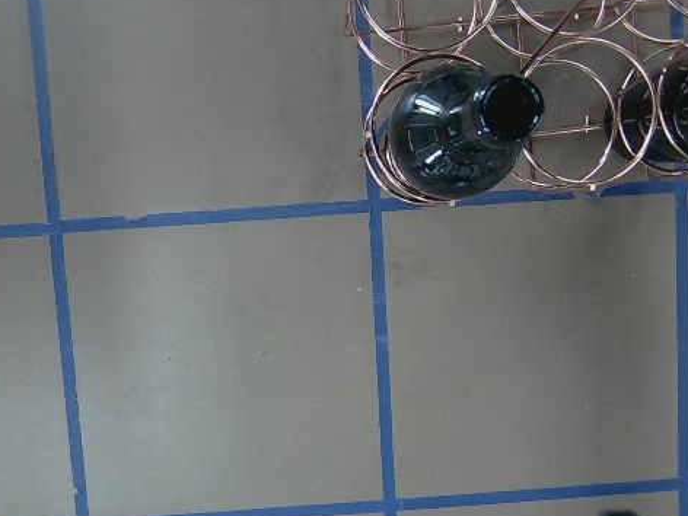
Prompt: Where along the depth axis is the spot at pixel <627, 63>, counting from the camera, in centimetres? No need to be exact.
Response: Its depth is about 51 centimetres.

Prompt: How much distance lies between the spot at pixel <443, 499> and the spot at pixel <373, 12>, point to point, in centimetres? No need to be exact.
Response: Around 38 centimetres.

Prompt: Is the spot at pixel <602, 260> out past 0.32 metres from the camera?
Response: Yes.

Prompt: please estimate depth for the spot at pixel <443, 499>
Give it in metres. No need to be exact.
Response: 0.54 metres or so.

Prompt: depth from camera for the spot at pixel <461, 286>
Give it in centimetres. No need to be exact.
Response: It's roughly 52 centimetres from the lens.

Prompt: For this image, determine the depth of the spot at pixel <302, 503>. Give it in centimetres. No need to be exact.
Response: About 53 centimetres from the camera.

